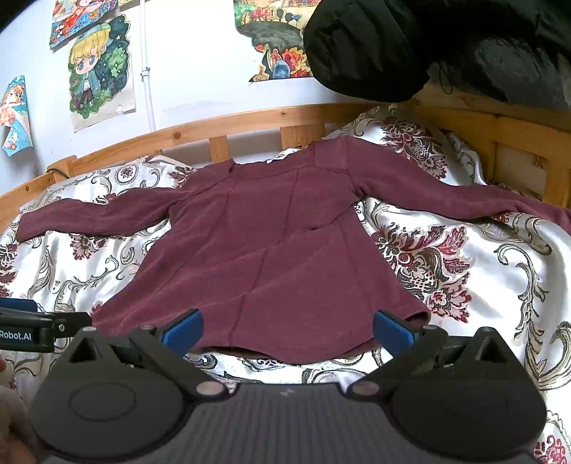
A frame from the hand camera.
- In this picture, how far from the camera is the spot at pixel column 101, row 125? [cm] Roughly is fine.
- 62 cm
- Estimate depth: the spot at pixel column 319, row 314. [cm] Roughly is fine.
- 26 cm
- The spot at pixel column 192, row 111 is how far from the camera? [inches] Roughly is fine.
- 26 in
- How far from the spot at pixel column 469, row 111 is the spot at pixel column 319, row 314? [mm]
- 516 mm
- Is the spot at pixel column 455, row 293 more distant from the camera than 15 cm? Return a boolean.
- True
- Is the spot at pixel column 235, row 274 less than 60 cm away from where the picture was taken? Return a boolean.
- True
